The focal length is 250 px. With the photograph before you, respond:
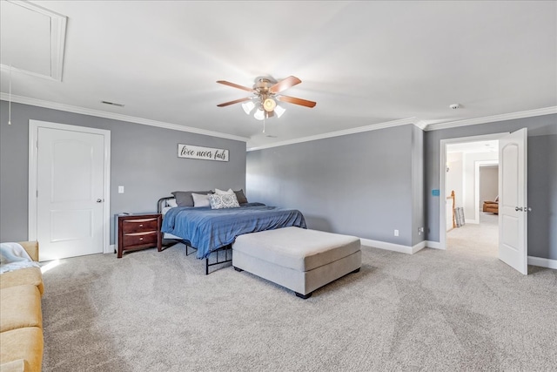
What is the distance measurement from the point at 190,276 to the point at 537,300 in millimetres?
3884

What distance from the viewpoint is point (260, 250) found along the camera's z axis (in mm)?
3049

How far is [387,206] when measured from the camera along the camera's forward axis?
4.74 metres

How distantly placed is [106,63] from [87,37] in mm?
455

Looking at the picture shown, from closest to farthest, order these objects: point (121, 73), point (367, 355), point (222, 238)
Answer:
point (367, 355), point (121, 73), point (222, 238)

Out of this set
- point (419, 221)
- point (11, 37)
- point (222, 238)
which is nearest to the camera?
point (11, 37)

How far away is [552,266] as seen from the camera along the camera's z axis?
3.77 meters

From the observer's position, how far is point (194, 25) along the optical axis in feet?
6.30

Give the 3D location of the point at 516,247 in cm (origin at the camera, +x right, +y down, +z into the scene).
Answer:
(337, 88, 358)

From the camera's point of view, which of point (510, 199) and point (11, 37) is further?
point (510, 199)

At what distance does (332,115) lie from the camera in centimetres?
427

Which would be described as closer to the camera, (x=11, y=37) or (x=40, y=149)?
(x=11, y=37)

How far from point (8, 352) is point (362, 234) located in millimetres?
4912

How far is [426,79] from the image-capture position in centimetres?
282

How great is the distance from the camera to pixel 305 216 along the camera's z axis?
20.4 ft

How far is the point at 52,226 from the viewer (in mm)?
3859

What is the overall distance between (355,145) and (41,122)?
17.5ft

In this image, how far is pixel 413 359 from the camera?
1.74 m

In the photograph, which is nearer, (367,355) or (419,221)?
(367,355)

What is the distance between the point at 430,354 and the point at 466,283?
178cm

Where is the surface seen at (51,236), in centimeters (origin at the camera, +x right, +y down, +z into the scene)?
(-345, 77, 385)

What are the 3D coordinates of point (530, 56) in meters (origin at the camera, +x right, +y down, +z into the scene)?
(2.27, -1.17, 2.28)

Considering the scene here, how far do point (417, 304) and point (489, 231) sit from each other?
6.02 metres
